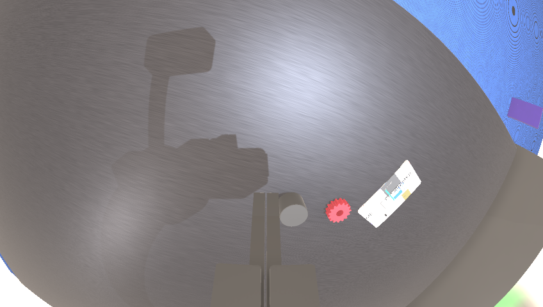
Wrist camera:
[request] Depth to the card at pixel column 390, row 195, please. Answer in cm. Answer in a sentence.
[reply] The estimated depth of the card at pixel column 390, row 195 from the camera is 22 cm.
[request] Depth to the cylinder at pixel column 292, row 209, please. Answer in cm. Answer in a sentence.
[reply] The estimated depth of the cylinder at pixel column 292, row 209 from the camera is 19 cm.
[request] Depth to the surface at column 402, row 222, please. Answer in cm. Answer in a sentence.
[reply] The estimated depth of the surface at column 402, row 222 from the camera is 25 cm.
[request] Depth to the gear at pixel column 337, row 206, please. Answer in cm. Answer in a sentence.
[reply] The estimated depth of the gear at pixel column 337, row 206 from the camera is 21 cm.
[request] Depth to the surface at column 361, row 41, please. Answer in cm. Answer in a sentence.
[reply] The estimated depth of the surface at column 361, row 41 from the camera is 16 cm.
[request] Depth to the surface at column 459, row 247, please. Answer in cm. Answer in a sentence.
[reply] The estimated depth of the surface at column 459, row 247 from the camera is 34 cm.
